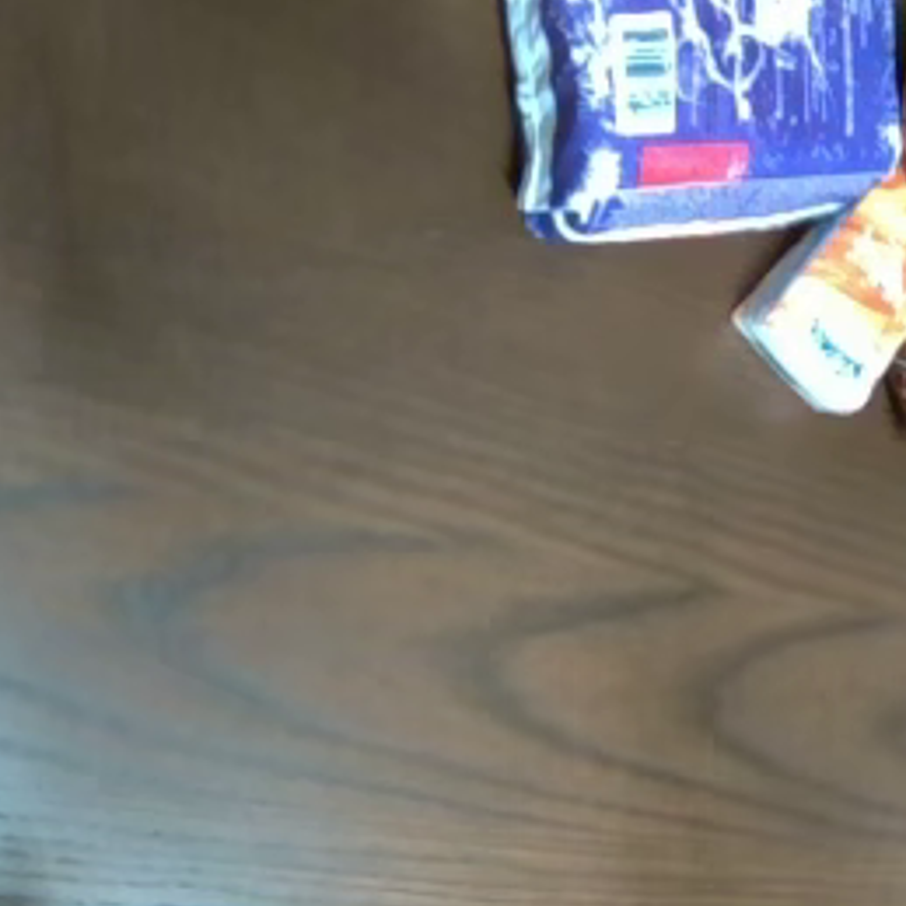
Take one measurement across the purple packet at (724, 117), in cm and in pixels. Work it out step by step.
Real span ≈ 12.5 cm
Edge pixels: (522, 117), (900, 117)
Span in the image = 900 − 522 = 378 px
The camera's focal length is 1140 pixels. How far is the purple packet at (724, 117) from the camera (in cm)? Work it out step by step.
Depth = focal length × real span / span in the image = 1140 × 12.5 / 378 = 37.7 cm
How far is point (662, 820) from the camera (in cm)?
44.0
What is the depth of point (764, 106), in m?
0.355
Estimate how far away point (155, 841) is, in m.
0.361
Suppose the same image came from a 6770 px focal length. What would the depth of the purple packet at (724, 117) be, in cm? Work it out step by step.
Depth = focal length × real span / span in the image = 6770 × 12.5 / 378 = 223.9 cm
